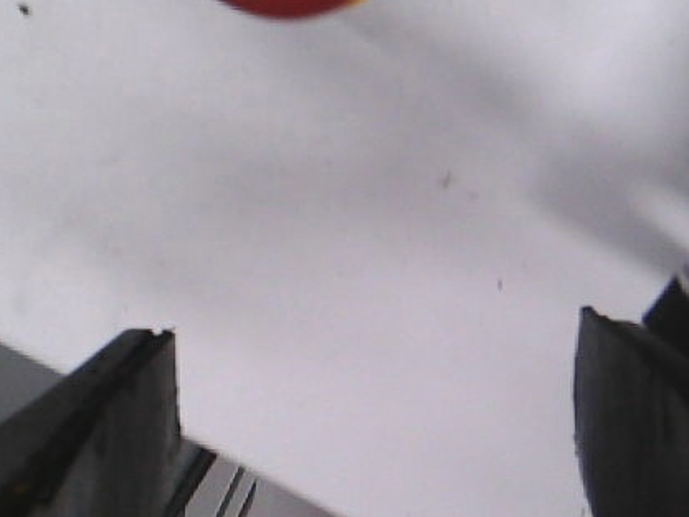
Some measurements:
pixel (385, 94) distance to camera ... 7.9 in
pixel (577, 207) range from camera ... 8.4 in
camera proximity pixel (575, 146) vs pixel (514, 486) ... Pixel (575, 146)
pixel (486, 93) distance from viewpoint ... 7.9 in
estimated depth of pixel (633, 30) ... 7.6 in
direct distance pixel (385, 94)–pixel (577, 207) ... 2.3 in
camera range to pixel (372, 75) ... 7.8 in
